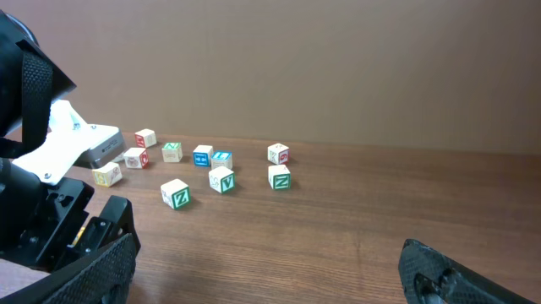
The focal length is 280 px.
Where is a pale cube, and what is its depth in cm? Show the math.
Location: (175, 189)
Edge pixels: (163, 199), (189, 188)
Size in pixels = √((189 - 163)² + (199 - 188)²) = 28 px
True size ≈ 4.2 cm
Distance = focal length · true size / size in pixels = 280 · 4.2 / 28 = 42.0 cm
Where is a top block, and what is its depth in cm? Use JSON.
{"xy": [276, 151], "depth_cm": 52.6}
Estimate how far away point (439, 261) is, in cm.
7.5
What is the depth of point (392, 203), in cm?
43.1
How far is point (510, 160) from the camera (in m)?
0.562
